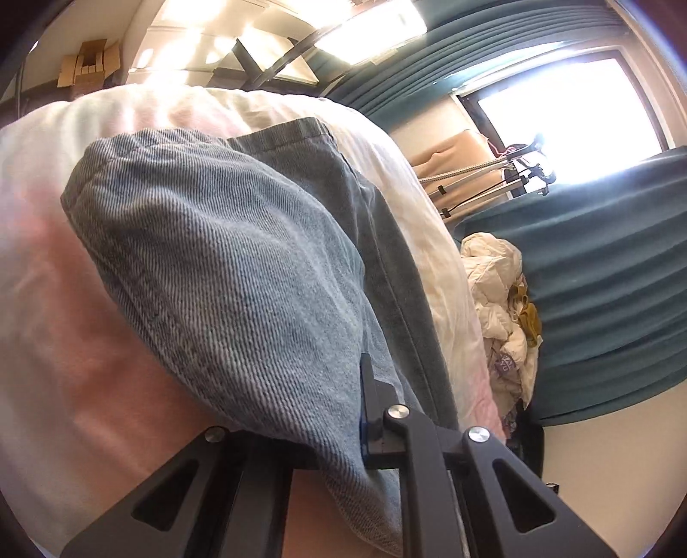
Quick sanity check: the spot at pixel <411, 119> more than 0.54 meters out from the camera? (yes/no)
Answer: yes
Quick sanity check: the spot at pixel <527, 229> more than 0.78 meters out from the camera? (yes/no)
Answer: yes
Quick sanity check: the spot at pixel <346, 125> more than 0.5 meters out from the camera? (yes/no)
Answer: no
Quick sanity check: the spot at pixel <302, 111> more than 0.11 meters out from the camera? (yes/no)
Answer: yes
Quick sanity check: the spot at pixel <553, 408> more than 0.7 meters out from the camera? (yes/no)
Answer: yes
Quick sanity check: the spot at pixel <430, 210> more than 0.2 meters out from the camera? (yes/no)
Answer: yes
